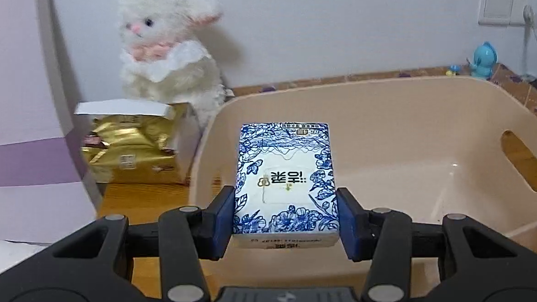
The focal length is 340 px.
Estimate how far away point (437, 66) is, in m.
0.653
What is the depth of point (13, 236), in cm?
58.6
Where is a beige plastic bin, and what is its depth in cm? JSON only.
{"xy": [416, 147], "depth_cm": 38.4}
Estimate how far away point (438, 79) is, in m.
0.346
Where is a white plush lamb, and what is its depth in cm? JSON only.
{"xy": [167, 65], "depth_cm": 43.6}
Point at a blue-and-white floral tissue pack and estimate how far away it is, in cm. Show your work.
Position in the image: (284, 185)
Edge pixels: (236, 185), (334, 185)
Size in the image = 334 - 236 = 98 px
Actual size ≈ 4.4 cm
Distance = focal length × actual size / size in the image = 340 × 4.4 / 98 = 15.3 cm
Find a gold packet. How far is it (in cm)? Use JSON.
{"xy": [152, 147], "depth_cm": 39.7}
